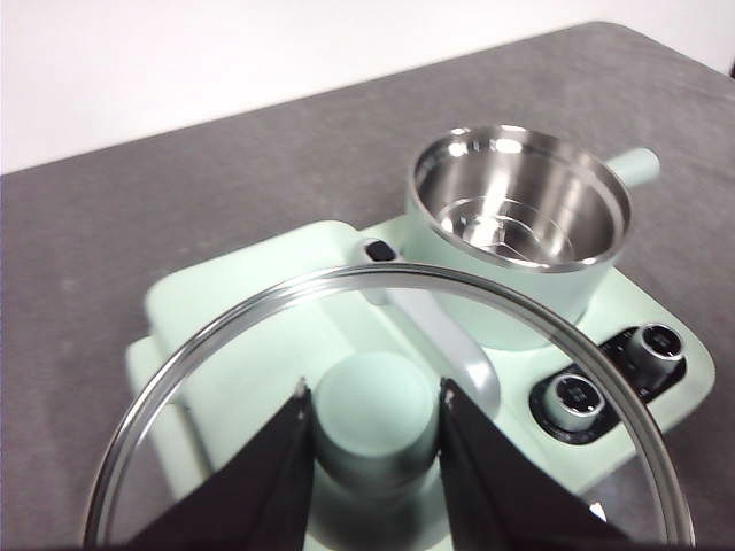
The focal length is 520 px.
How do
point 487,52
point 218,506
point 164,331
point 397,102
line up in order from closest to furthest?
1. point 218,506
2. point 164,331
3. point 397,102
4. point 487,52

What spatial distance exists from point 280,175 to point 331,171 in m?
0.058

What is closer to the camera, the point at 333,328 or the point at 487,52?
the point at 333,328

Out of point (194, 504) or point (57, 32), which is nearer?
point (194, 504)

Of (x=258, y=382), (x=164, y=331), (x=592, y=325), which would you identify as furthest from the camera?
(x=592, y=325)

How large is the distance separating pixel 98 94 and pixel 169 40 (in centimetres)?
9.7

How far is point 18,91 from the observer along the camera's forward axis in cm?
52.4

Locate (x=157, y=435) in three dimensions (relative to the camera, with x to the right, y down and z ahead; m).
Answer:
(-0.129, 0.095, 0.311)

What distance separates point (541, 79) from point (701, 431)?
55.5cm

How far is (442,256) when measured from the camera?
0.354 metres

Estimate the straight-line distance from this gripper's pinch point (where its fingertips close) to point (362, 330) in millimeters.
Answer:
225

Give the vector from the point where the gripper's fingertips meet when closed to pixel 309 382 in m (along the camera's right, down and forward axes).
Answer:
(-0.041, 0.035, 0.193)

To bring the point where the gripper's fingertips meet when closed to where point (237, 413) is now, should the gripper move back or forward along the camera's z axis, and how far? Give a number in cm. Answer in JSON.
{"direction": "forward", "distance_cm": 17.9}

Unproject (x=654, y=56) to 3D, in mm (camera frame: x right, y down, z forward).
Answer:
(454, -360, 857)

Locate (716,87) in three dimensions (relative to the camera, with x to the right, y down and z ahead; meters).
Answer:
(0.518, -0.288, 0.796)

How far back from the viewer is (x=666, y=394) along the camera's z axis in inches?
14.42

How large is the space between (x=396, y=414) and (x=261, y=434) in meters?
0.032

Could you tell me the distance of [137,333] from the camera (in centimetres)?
44.1

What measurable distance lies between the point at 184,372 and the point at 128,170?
0.488 meters

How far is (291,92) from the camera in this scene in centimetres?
69.7

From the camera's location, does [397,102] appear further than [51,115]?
Yes

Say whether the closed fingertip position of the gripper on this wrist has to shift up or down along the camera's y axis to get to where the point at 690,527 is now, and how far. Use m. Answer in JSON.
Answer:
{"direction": "down", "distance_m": 0.035}

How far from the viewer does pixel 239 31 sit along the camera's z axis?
60.8 centimetres

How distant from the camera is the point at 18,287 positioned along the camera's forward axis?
1.534 ft

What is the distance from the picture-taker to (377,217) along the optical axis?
0.555 meters

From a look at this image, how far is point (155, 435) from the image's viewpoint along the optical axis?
1.025 ft

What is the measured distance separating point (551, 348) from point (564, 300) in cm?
5.2
